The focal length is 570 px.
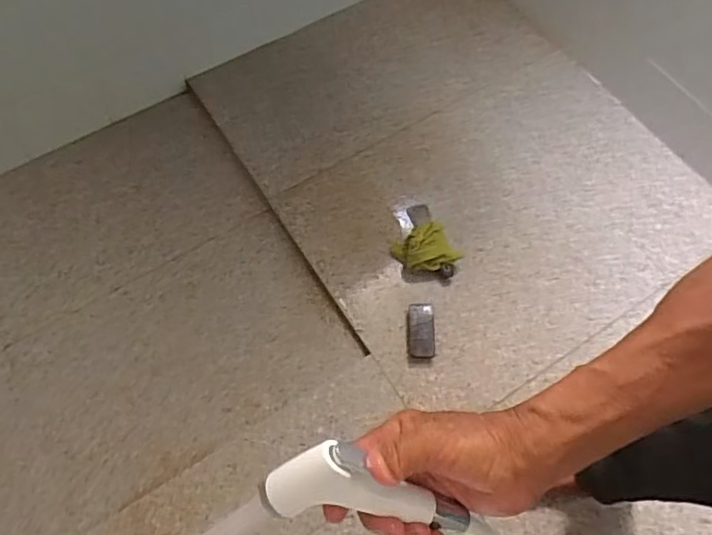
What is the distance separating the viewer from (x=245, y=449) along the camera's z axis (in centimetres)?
102.7

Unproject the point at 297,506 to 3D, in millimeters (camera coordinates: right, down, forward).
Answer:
(-38, 155, 374)

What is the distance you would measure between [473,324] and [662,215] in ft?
1.638

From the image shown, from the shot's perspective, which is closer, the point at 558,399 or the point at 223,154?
the point at 558,399

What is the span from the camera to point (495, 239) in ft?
3.965

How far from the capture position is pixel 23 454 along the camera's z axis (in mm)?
1004

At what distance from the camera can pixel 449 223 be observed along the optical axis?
3.998 feet

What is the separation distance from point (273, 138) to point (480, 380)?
67.8cm

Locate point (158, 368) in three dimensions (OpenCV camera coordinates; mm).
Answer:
(-382, 195, 1088)

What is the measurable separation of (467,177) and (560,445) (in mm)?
954

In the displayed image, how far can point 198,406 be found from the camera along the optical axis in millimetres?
1060

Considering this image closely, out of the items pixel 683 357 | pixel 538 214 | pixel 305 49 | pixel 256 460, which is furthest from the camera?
pixel 305 49

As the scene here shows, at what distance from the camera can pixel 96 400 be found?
105.2 centimetres

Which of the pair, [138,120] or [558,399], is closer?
[558,399]

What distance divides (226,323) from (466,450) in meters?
0.829

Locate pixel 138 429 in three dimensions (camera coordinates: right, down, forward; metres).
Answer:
(-0.401, 0.298, 1.036)

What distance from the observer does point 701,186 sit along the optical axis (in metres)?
1.290

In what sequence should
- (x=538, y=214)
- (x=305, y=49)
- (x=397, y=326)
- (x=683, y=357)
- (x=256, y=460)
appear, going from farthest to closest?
(x=305, y=49)
(x=538, y=214)
(x=397, y=326)
(x=256, y=460)
(x=683, y=357)

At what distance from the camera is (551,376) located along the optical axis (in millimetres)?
1101

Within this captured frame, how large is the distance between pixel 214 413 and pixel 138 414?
14.2 cm

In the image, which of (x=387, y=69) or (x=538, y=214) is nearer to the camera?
(x=538, y=214)

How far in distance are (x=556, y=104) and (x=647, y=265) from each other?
43.7 centimetres

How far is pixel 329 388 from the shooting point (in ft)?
3.536
